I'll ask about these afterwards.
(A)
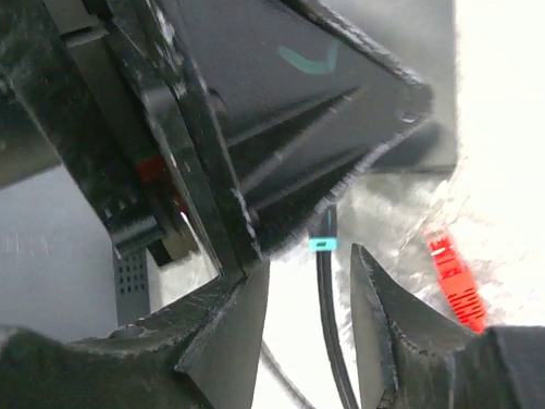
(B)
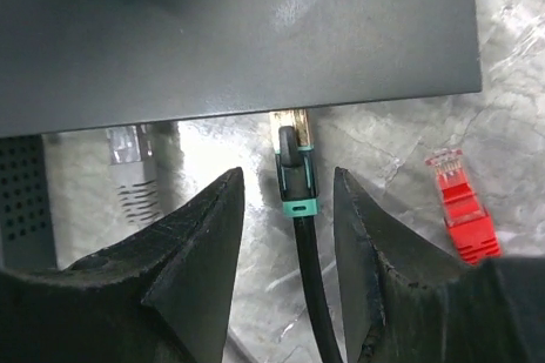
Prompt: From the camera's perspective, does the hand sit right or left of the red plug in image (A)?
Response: left

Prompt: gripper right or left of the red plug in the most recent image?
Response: left

